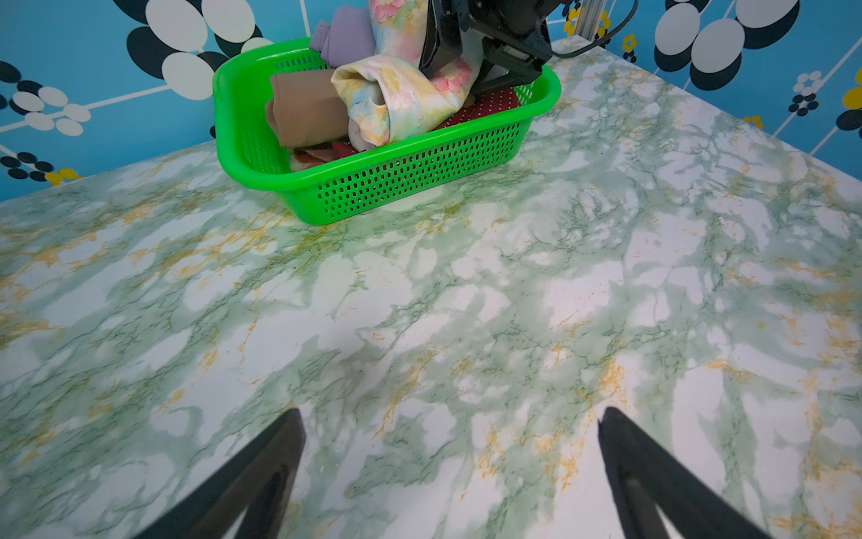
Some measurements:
I need to move sideways to line up with the lilac garment at pixel (x=342, y=41), and the move is 12.5cm to the left.
The left/right displacement of the tan garment at pixel (x=306, y=111) relative to the tool tip is 14.9cm to the left.
Aligning the claw with the floral cloth at pixel (x=396, y=103) in the end effector's frame takes 4.7cm to the left and 7.7cm up.
The floral cloth at pixel (x=396, y=103) lies ahead of the gripper tips, along the gripper axis, by 25.4cm.
